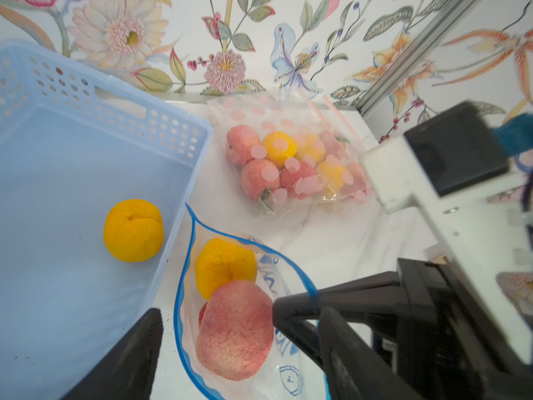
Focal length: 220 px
Should you shift left or right to be lined up with the blue basket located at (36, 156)?
A: left
B: right
A
find the forward offset of the blue basket from the fingertips along the gripper's axis
A: 21.3 centimetres
B: 43.5 centimetres
A
